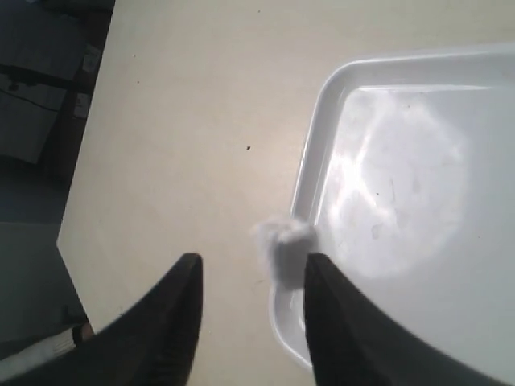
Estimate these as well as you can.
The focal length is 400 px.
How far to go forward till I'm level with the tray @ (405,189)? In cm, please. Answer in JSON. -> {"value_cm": 9.8}
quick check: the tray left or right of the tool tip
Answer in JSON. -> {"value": "right"}
